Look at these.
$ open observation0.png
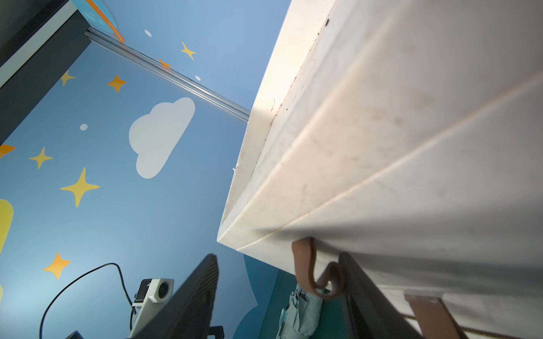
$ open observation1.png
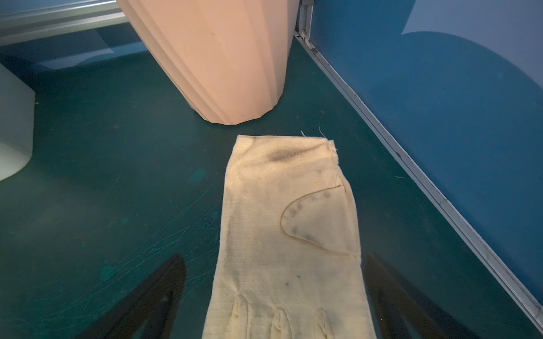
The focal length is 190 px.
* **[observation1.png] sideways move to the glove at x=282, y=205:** right by 0.6 centimetres
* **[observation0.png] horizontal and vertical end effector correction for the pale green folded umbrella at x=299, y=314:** right by 4.8 centimetres, down by 31.4 centimetres
